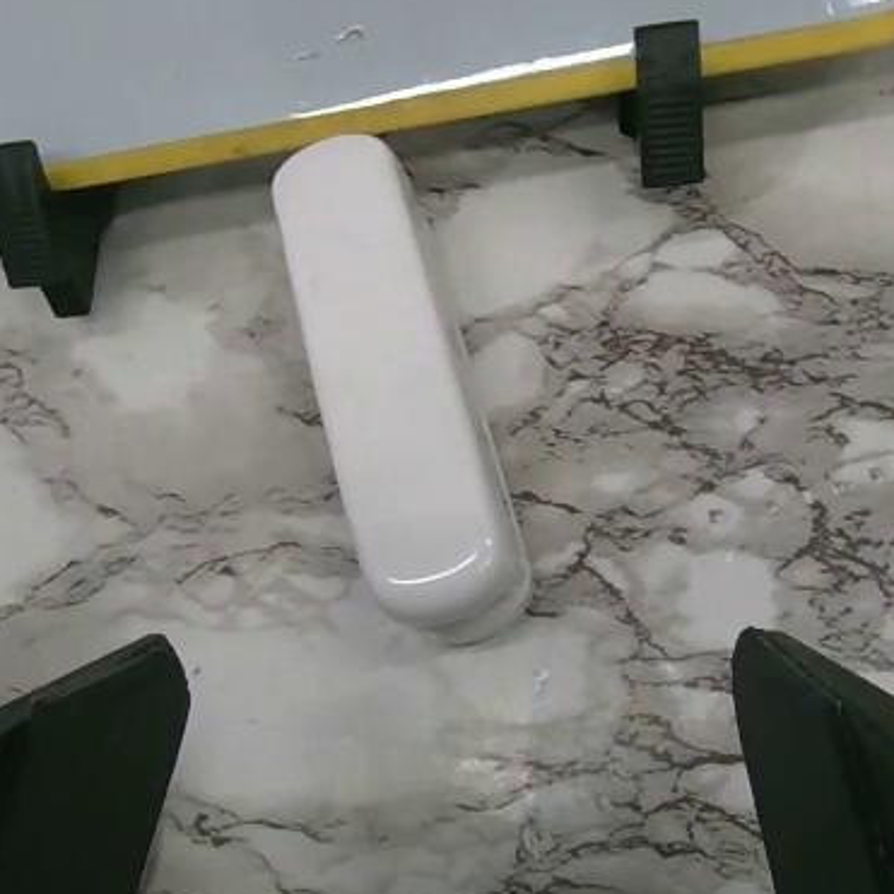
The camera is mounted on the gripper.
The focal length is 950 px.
- Would the white oblong block at (401,384) go between two walls 4.7 cm apart? (yes/no)
- yes
